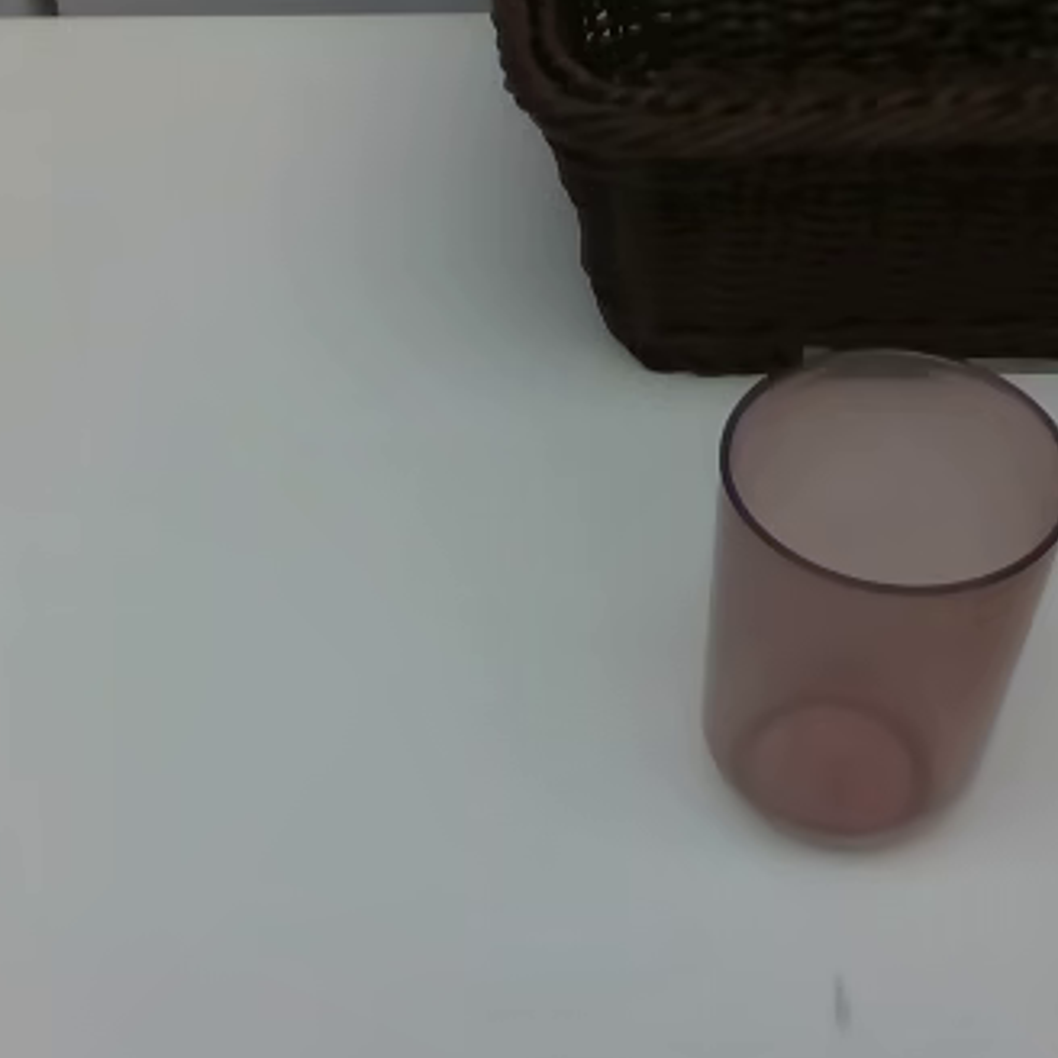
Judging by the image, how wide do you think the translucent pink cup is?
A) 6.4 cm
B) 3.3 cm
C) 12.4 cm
A)

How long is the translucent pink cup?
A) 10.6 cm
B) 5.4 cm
A)

